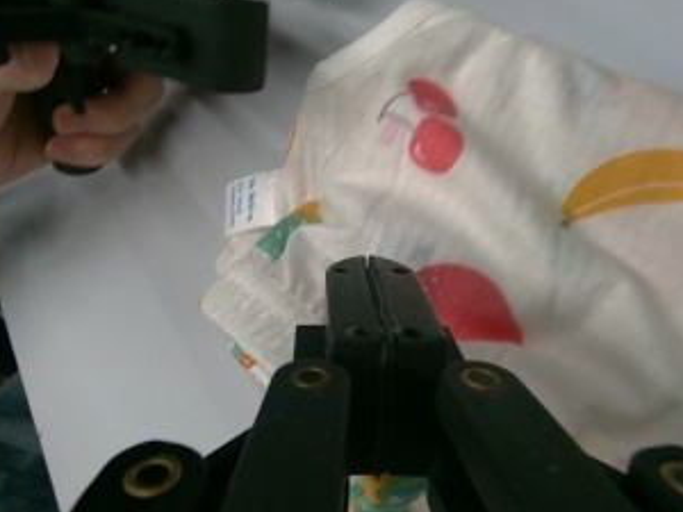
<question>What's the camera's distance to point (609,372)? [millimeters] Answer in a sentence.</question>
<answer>Point (609,372) appears at a camera distance of 114 millimeters.</answer>
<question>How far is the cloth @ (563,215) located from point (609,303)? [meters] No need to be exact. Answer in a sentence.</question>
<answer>In the real scene, the cloth @ (563,215) and point (609,303) are separated by 0.03 meters, point to point.</answer>
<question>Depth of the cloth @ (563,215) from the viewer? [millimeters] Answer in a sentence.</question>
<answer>The cloth @ (563,215) sits 133 millimeters from the camera.</answer>
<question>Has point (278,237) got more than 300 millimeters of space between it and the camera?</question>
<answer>No.</answer>
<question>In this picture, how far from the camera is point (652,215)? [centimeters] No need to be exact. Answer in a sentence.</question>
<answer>The camera is separated from point (652,215) by 12 centimeters.</answer>
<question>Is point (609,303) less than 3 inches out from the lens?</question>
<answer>No.</answer>
